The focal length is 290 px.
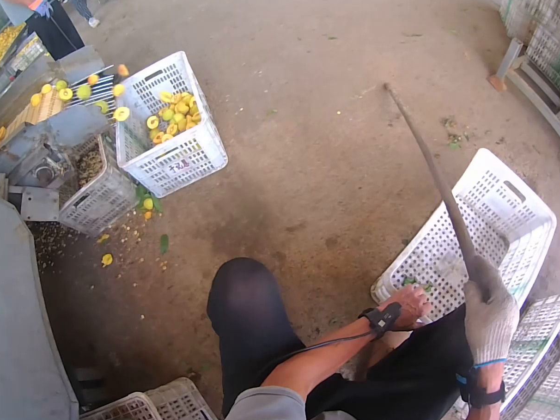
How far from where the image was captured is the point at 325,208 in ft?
3.15

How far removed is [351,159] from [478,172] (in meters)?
0.47

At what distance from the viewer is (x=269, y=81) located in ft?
4.07

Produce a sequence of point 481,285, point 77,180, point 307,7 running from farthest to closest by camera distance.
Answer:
point 307,7
point 77,180
point 481,285

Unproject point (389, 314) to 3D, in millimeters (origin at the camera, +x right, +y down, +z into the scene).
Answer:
(200, 195, 473)

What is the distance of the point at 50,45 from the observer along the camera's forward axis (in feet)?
3.44

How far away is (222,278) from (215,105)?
3.289ft

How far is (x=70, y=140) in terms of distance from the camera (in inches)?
28.74

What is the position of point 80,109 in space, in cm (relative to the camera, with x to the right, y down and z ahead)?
(-60.5, -29.3, 66.5)

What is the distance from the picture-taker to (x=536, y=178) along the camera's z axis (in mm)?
848

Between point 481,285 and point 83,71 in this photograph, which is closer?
point 481,285

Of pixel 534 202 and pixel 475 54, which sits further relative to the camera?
pixel 475 54

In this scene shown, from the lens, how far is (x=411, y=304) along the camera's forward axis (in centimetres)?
55.6

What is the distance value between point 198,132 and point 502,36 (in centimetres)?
207.2

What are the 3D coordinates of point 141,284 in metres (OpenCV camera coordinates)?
(-0.514, 0.283, 0.946)

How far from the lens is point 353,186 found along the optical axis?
982mm

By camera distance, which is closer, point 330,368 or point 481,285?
point 481,285

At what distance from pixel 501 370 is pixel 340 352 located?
0.25 metres

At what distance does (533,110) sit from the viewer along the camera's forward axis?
1.00 m

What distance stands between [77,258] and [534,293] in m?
1.89

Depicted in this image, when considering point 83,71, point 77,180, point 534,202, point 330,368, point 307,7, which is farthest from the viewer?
point 307,7

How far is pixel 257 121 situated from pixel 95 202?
74.2 cm

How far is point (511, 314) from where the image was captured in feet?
0.88
